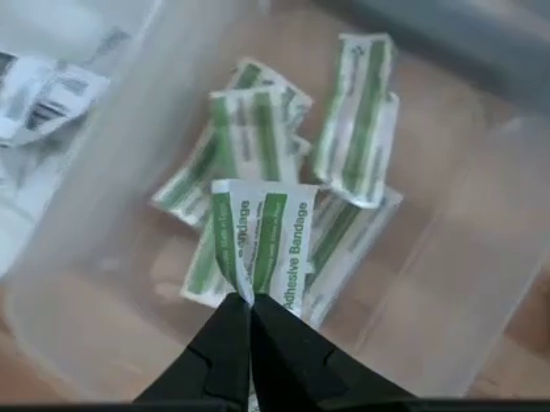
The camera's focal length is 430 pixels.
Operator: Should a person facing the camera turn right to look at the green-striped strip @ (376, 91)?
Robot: No
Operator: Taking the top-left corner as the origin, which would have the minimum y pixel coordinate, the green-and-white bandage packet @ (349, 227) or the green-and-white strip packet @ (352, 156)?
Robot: The green-and-white strip packet
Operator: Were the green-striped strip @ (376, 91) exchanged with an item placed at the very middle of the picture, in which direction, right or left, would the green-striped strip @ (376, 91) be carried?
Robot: Left
